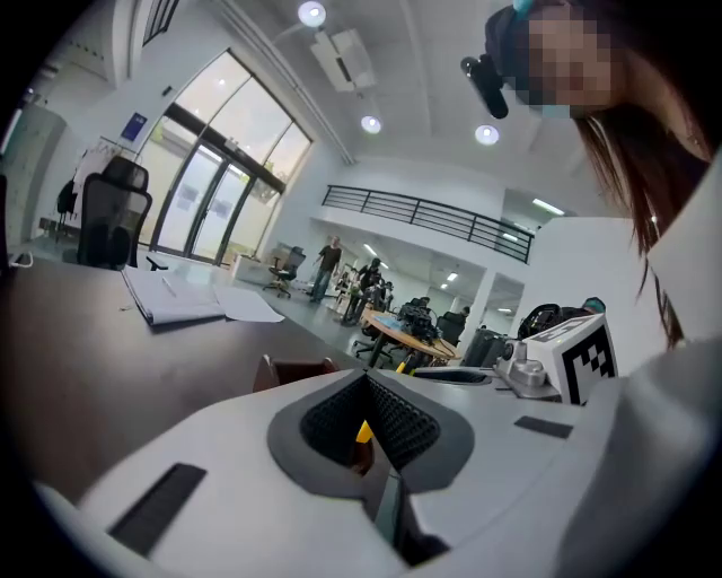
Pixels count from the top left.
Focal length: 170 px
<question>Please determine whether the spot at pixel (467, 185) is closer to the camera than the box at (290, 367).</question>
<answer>no</answer>
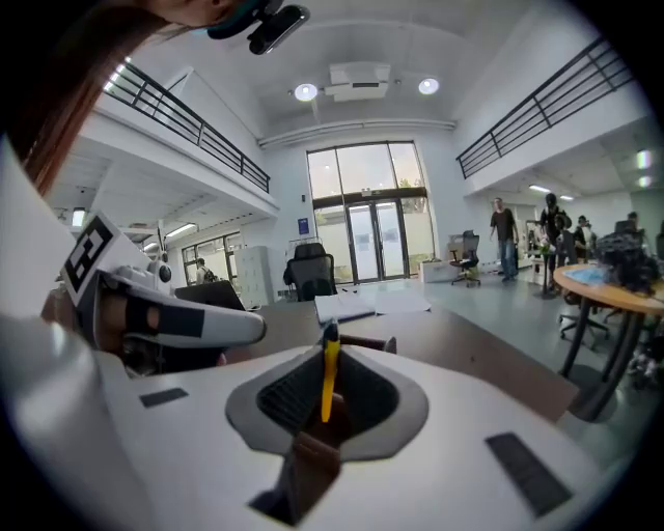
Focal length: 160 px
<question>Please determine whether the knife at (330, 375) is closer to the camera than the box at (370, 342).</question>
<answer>yes</answer>
